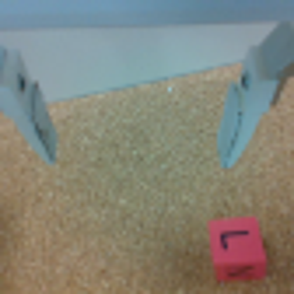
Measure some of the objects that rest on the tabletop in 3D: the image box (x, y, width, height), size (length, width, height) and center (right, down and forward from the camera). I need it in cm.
1. red cube: [210, 217, 56, 63]; [4.0, 3.3, 3.6]; [6.8, 7.7, 27.3] cm

